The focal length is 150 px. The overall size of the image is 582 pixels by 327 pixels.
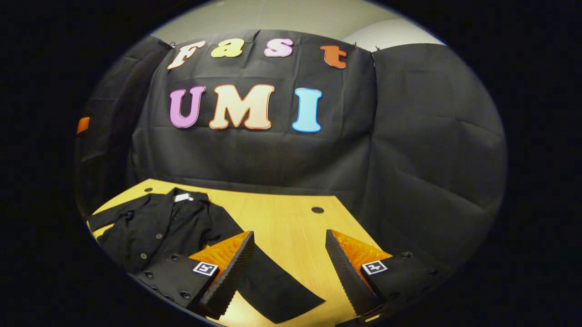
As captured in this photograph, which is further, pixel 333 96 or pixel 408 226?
pixel 333 96

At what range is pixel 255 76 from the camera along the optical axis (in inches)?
26.45

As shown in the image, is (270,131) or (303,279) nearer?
(303,279)

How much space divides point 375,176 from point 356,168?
0.141 meters

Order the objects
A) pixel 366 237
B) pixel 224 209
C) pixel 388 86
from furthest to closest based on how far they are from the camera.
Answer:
pixel 388 86
pixel 224 209
pixel 366 237

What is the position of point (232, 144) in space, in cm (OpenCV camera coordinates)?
(-31.5, -21.1, 78.4)

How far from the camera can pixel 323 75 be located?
2.297 feet

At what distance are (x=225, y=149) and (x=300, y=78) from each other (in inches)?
25.43

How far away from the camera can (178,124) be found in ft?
2.293

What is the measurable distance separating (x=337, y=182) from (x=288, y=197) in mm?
411

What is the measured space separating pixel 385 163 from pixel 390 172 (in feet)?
0.248

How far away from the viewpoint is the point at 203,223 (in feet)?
1.202

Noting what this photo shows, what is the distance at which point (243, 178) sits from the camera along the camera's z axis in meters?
0.852

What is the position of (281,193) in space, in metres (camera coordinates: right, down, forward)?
(-0.039, 0.107, 0.904)

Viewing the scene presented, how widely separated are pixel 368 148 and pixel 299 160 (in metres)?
0.474

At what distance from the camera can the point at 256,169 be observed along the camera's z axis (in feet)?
2.769

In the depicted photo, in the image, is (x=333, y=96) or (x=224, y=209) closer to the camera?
(x=224, y=209)

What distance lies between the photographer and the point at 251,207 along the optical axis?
53.2cm

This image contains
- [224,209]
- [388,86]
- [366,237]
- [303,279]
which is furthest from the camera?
[388,86]

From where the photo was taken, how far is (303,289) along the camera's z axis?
0.704 feet

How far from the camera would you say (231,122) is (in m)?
0.746

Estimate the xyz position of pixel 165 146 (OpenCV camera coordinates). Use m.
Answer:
(-0.814, -0.238, 0.722)

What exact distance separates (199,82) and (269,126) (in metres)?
0.598
